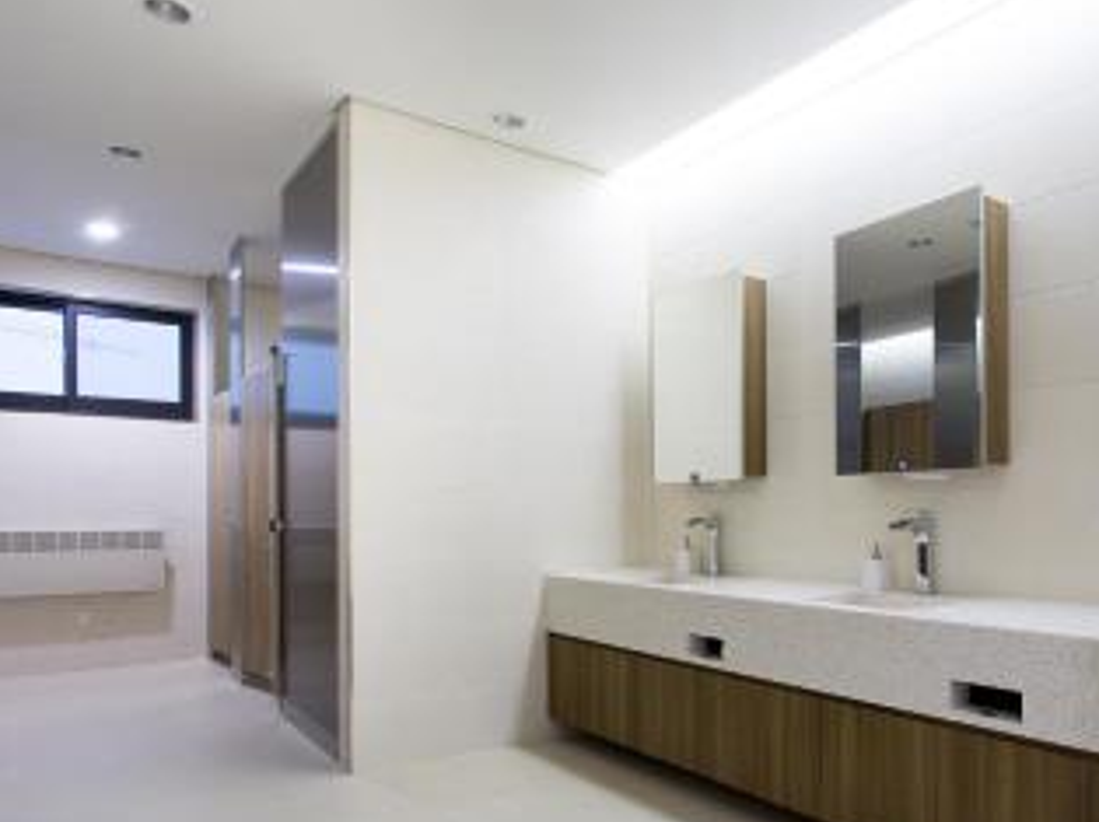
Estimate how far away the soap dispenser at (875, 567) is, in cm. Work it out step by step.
Edge pixels: (875, 540), (875, 593)
True span ≈ 19.7 cm
Span in pixels = 593 − 540 = 53 px
Focal length ≈ 840 px
Distance = focal length × true span / span in pixels = 840 × 19.7 / 53 = 312.2 cm
